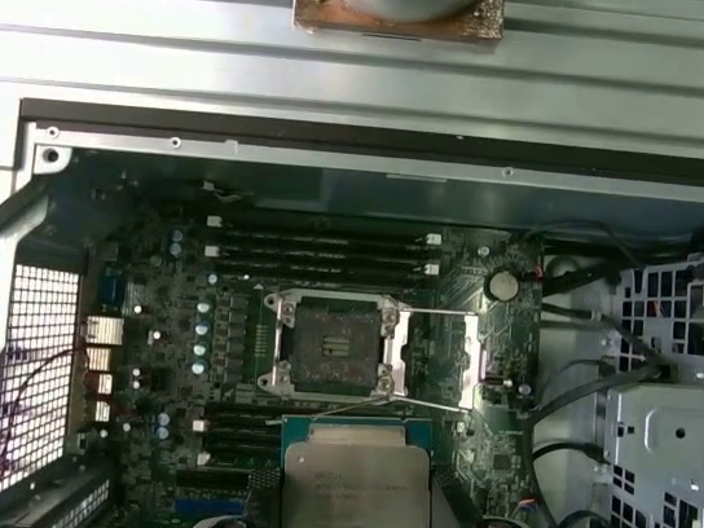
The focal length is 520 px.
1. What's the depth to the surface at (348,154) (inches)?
I'd say 8.4 inches.
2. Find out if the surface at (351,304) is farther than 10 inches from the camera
yes
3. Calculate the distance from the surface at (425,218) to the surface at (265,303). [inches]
Somewhere around 4.8 inches.
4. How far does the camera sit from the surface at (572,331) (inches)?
Somewhere near 15.1 inches.
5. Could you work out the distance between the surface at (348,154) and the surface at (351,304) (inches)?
Close to 6.3 inches.
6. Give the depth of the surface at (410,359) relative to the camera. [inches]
14.0 inches.
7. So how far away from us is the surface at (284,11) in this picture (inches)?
The depth is 15.5 inches.
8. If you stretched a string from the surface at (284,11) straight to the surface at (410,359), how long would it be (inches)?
About 10.9 inches apart.
